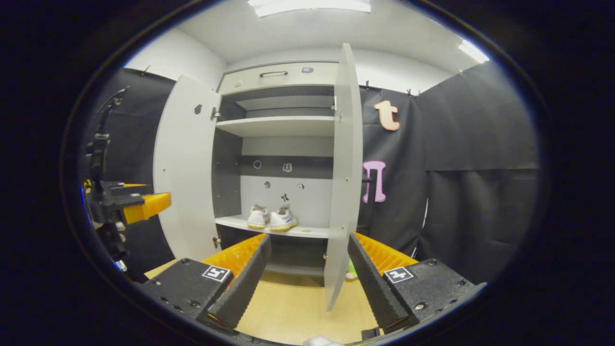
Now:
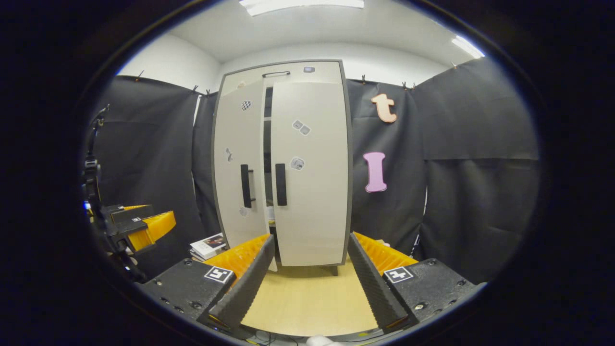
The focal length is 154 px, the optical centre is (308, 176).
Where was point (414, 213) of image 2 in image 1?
[413, 225]
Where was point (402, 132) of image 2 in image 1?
[404, 141]
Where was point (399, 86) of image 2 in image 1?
[404, 93]
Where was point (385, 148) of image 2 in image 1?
[386, 157]
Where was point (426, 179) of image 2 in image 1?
[427, 191]
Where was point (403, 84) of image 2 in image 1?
[408, 91]
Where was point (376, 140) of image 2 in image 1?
[378, 148]
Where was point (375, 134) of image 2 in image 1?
[377, 142]
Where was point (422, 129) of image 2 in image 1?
[425, 138]
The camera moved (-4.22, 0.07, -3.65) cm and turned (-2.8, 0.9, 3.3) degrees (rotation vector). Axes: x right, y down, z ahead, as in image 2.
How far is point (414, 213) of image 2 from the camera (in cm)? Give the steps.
Same point in image 1: (413, 225)
Lens distortion: too large to triangulate
Estimated depth ~ 99.6 cm
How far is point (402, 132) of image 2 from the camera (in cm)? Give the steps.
Same point in image 1: (404, 141)
Lens distortion: too large to triangulate
Estimated depth ~ 97.7 cm
